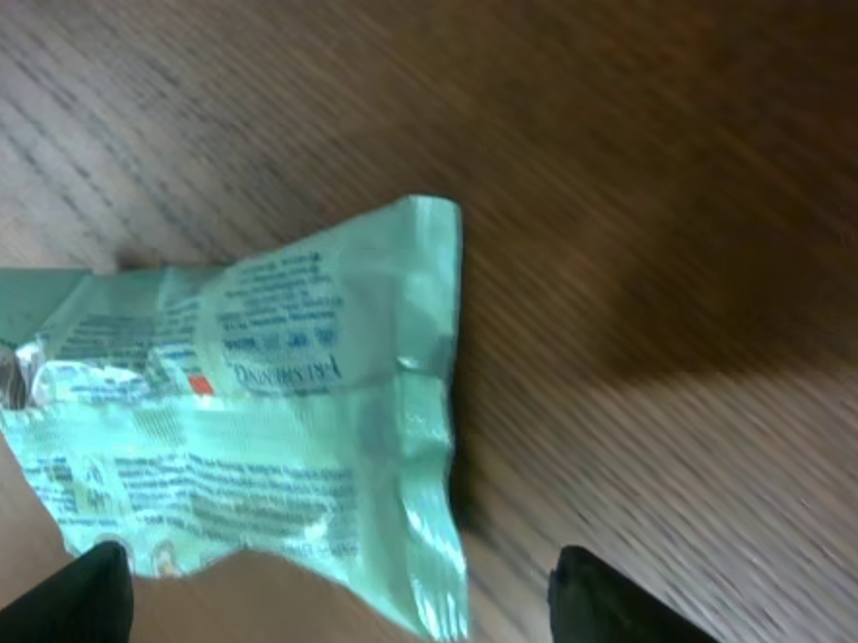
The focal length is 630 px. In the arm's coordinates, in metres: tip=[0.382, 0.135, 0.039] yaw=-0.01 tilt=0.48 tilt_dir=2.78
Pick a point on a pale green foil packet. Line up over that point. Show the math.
Pale green foil packet: at (217, 399)
Going straight down, the gripper lands at: (406, 492)
Error right in the image ≈ -0.036 m
Error up in the image ≈ 0.016 m
Image right, in the arm's axes = (cos(yaw), sin(yaw)) = (cos(-0.01), sin(-0.01)) = (1.000, -0.010)
Image up, in the arm's axes = (-sin(yaw), cos(yaw)) = (0.010, 1.000)
Move = error right · image right + error up · image up = -0.036 · (1.000, -0.010) + 0.016 · (0.010, 1.000) = (-0.036, 0.016) m
Target = tip + move = (0.382, 0.135) + (-0.036, 0.016) = (0.346, 0.151) m
Length of the move = √((-0.036)² + 0.016²) = 0.039 m
Lined up already (within 0.02 m)? 0.039 ≥ 0.02, so no
